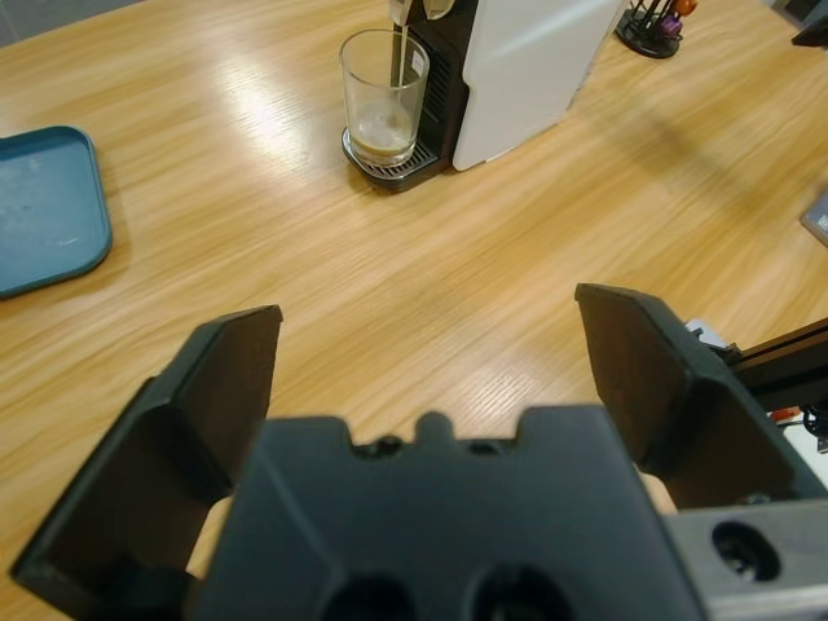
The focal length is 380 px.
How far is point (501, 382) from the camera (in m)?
0.336
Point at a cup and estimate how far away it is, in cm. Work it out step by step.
Position in the image: (383, 61)
Opposite edges: (346, 98), (422, 98)
Apparent size = 422 - 346 = 76 px
Actual size ≈ 6.2 cm
Distance from the camera = focal length * actual size / apparent size = 380 * 6.2 / 76 = 31.0 cm
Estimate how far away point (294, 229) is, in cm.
36.1
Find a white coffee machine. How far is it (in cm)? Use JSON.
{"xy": [510, 58], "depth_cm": 31.9}
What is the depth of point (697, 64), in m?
0.572
